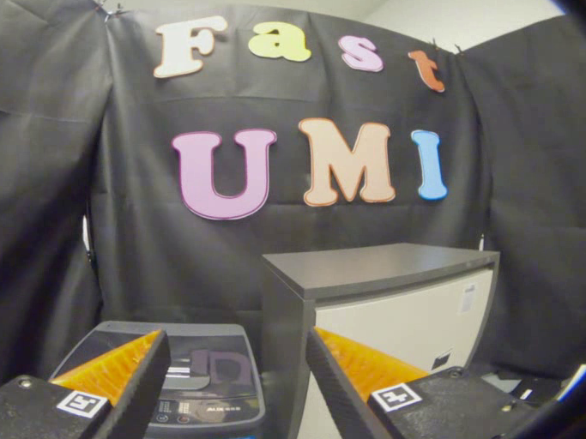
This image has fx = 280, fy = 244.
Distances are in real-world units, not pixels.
est. distance pixel (226,317) to pixel (399,140) = 86 centimetres
depth of pixel (93,71) = 58 centimetres
pixel (145,70) distance from viewpoint = 69 centimetres
more distant: pixel (226,317) or pixel (399,140) = Pixel (399,140)
pixel (353,66) depth value = 88 centimetres
